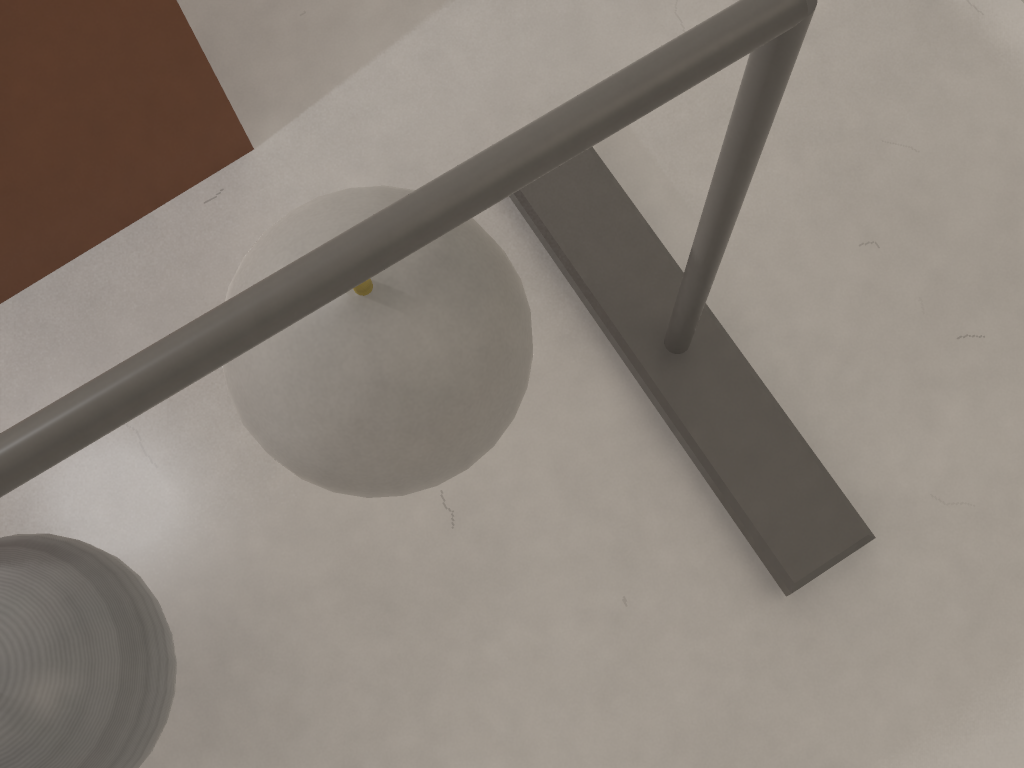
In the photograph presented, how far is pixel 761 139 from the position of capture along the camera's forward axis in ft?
0.739

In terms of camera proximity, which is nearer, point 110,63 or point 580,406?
point 110,63

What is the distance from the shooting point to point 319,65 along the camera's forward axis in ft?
1.315

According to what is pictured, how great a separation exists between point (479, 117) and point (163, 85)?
0.345 ft

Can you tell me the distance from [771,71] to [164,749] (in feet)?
0.843

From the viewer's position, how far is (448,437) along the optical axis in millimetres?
198

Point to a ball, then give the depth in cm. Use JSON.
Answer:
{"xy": [386, 357], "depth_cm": 18.8}

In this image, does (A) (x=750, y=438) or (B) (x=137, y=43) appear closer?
(B) (x=137, y=43)

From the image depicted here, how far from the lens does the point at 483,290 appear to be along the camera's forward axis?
19.7 centimetres

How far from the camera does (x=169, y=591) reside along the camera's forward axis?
1.160 feet

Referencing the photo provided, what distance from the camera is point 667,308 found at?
0.360 meters

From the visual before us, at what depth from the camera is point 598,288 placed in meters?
0.363

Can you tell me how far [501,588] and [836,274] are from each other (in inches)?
5.71

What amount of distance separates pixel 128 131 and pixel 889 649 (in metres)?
0.269

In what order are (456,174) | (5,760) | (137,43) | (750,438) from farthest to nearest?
(750,438), (137,43), (5,760), (456,174)

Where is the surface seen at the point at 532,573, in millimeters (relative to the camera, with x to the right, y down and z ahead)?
(6, 57, 352)

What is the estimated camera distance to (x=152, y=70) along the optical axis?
32.9cm

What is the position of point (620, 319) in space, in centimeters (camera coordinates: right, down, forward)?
(3.3, -2.0, 36.0)
